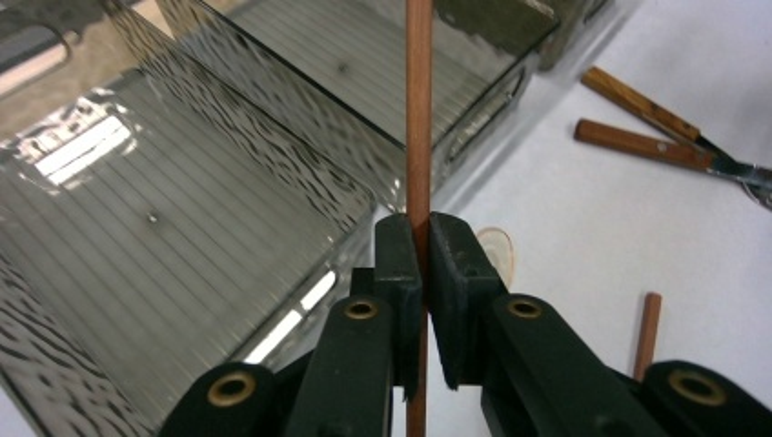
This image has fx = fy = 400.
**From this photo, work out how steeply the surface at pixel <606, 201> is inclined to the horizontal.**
about 0 degrees

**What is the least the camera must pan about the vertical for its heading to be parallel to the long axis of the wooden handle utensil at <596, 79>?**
about 50 degrees

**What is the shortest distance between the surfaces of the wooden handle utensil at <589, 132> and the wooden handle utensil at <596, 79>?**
about 1 cm

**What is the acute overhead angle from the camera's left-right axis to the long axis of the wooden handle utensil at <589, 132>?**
about 17 degrees

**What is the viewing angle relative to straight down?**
about 27 degrees

